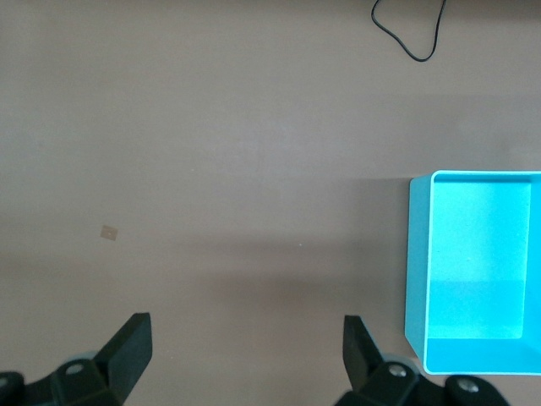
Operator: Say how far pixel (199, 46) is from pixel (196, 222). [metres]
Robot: It's about 0.317 m.
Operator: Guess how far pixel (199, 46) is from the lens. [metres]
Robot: Depth: 0.581 m.
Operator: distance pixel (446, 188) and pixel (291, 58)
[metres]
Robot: That's roughly 0.366 m.
